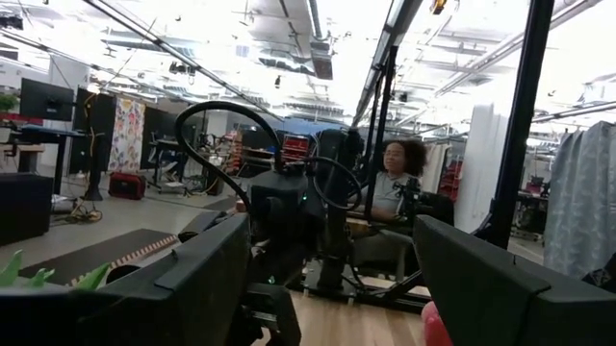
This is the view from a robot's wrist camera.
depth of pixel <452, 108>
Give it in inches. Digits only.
203.5
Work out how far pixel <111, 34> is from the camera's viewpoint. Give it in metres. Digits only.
4.958
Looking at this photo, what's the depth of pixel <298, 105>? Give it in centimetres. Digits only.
560.2
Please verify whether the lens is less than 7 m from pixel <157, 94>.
Yes
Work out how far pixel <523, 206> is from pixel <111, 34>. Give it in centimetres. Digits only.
719.0
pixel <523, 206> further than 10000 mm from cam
No
